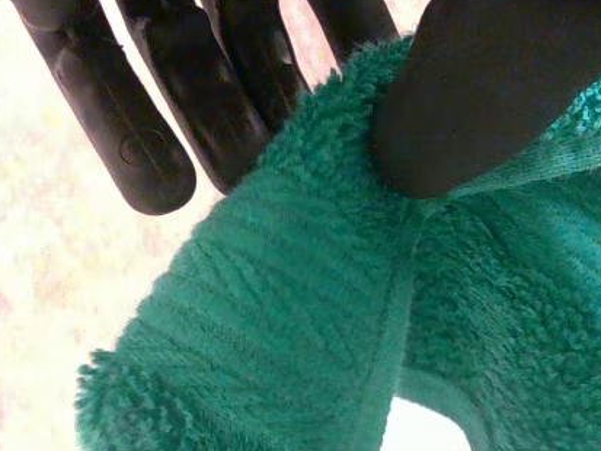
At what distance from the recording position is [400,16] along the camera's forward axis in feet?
2.308

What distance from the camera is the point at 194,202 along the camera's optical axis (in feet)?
2.230

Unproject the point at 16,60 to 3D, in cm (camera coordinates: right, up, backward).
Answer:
(-31.6, 18.4, -62.9)

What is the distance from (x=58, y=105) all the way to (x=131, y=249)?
18.2 centimetres

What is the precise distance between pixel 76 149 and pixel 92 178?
0.122ft

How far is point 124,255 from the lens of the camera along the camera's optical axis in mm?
668

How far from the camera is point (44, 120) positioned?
64.0cm

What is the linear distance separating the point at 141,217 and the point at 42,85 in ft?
0.604

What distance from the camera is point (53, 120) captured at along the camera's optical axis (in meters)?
0.641

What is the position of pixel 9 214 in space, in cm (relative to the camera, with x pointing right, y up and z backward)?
(-32.6, 1.2, -64.2)

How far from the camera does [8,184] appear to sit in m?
0.639

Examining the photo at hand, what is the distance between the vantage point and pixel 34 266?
0.651 m

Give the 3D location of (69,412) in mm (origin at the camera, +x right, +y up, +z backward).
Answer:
(-268, -216, -669)

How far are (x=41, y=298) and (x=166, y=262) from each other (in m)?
0.145

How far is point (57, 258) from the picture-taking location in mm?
655

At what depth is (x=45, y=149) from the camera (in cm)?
64.3
